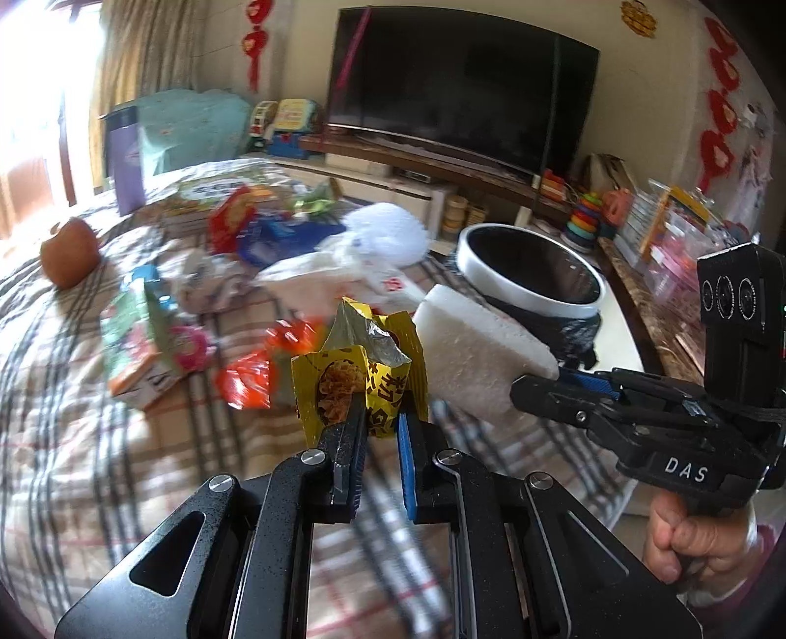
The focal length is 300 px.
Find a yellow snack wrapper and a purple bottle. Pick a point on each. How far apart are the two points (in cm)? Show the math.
Yellow snack wrapper: pixel (369, 351), depth ≈ 11.3 cm
Purple bottle: pixel (132, 191), depth ≈ 34.4 cm
Offset in the image plane ≈ 46.7 cm
Depth offset = 34.4 - 11.3 = 23.1 cm
Straight-line distance = √(offset in the image plane² + depth offset²) = √(46.7² + 23.1²) = 52.1 cm
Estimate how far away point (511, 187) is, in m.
1.018
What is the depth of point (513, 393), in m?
0.135
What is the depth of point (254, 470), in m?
0.140
